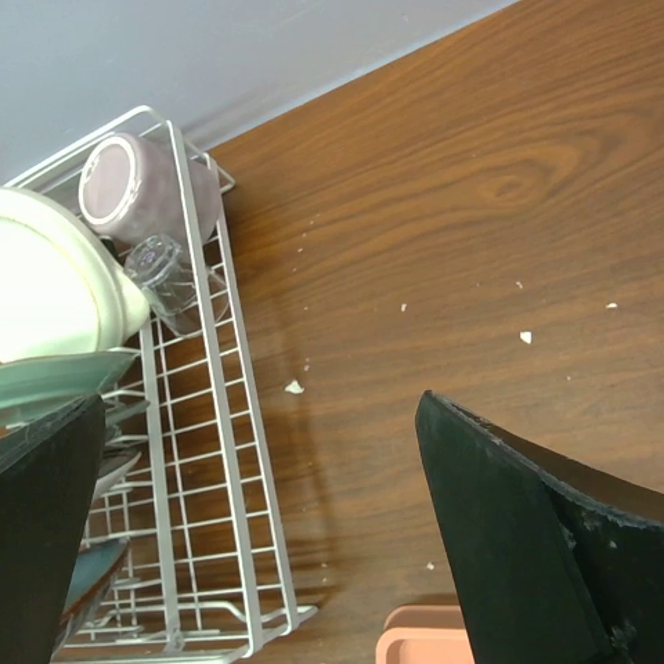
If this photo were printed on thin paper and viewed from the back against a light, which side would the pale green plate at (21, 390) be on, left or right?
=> Right.
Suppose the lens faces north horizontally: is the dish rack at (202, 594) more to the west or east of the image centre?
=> West.
